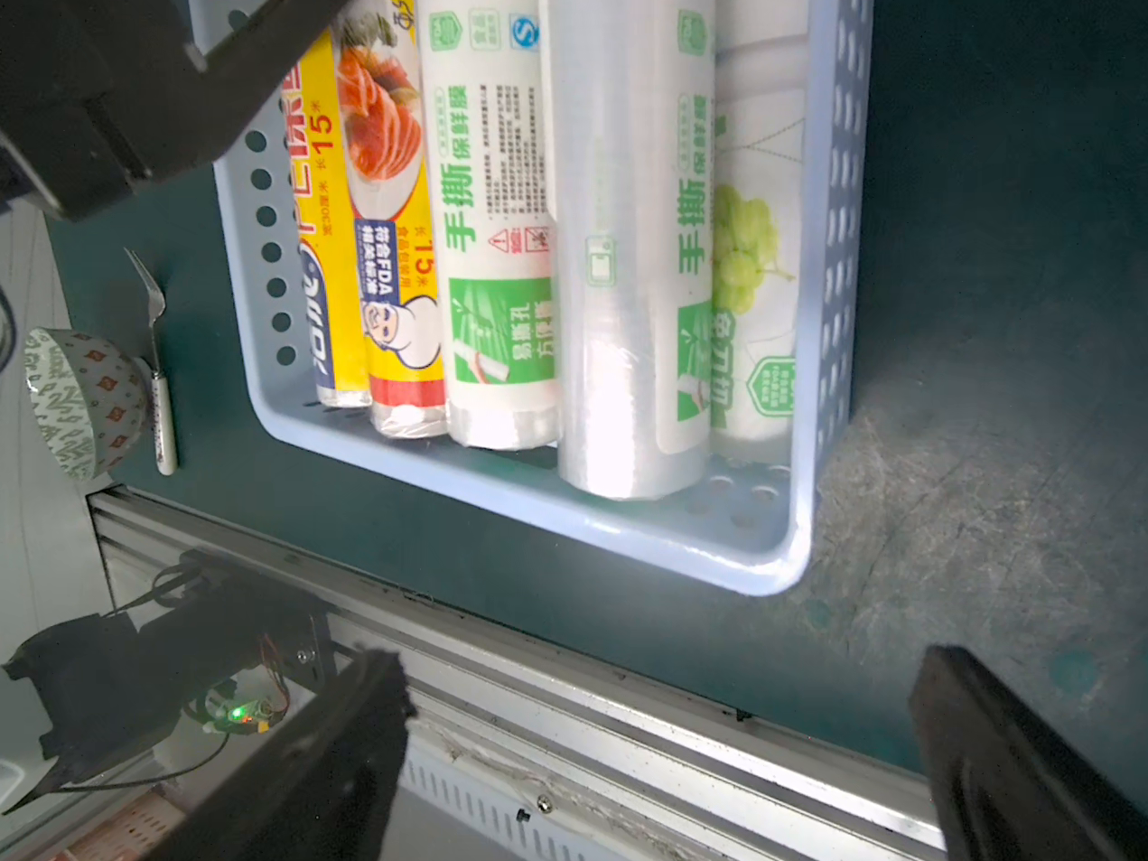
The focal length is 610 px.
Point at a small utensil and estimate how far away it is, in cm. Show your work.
Position in the image: (157, 300)
Endpoints: (144, 263), (174, 472)
Apparent size = sqrt((174 - 144)**2 + (472 - 263)**2) = 211 px
Physical size ~ 16.1 cm
Distance from the camera = focal length * physical size / apparent size = 610 * 16.1 / 211 = 46.5 cm
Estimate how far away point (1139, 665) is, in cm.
19.4
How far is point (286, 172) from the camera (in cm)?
26.7
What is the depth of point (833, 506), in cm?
23.5
